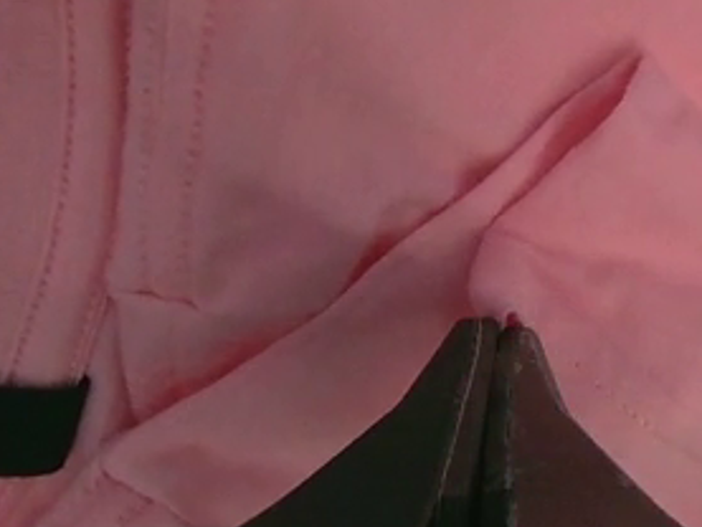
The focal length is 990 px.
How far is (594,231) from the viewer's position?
6.34 inches

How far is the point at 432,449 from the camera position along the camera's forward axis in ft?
0.317

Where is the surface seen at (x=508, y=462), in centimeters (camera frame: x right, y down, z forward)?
(1.5, 1.8, 9.3)

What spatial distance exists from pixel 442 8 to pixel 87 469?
0.092m

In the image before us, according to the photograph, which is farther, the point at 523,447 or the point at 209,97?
the point at 209,97

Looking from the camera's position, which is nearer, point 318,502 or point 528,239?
point 318,502

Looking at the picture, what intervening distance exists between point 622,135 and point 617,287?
0.026 meters

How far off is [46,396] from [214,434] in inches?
1.01

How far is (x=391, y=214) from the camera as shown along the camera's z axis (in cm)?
16.0

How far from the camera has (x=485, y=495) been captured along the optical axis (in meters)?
0.089

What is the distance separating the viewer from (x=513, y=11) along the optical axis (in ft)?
0.500

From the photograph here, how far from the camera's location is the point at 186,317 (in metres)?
0.162

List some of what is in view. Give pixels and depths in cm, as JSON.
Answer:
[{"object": "small dark neck tag", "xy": [6, 429], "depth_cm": 16.6}]

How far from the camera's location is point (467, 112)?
156mm

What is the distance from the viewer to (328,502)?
86mm

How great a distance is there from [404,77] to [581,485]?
0.272ft

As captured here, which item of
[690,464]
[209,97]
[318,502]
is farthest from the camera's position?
[690,464]

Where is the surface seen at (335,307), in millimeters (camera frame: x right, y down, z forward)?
(-2, 7, 164)
